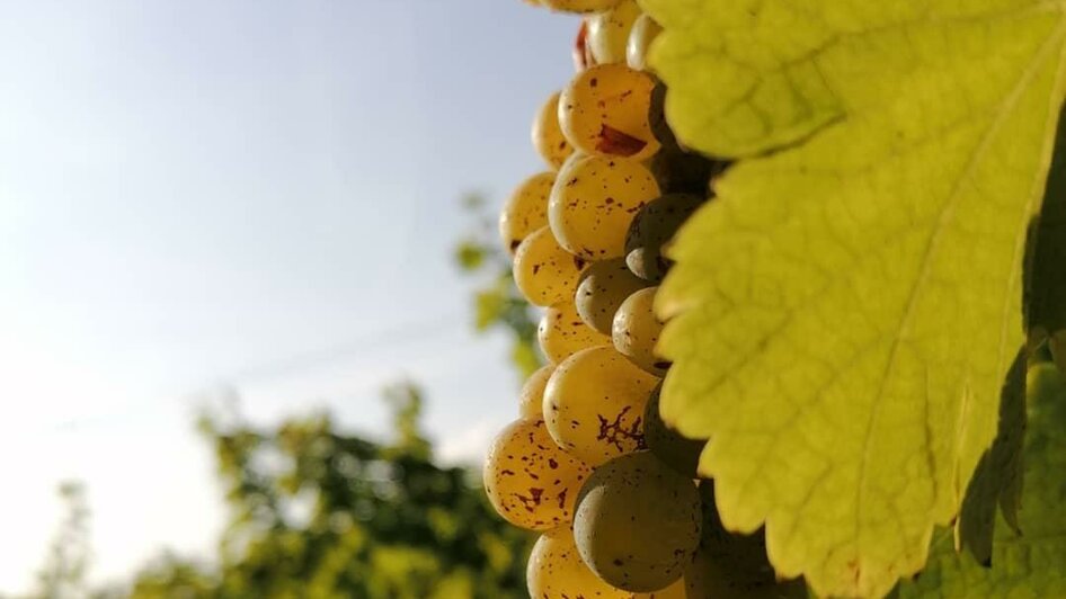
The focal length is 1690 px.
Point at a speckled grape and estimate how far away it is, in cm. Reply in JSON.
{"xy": [597, 404], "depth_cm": 19.7}
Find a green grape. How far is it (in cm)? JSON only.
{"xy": [638, 522], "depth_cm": 18.8}
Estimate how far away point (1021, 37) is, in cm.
16.7
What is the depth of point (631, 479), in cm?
19.1
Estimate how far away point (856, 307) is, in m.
0.160
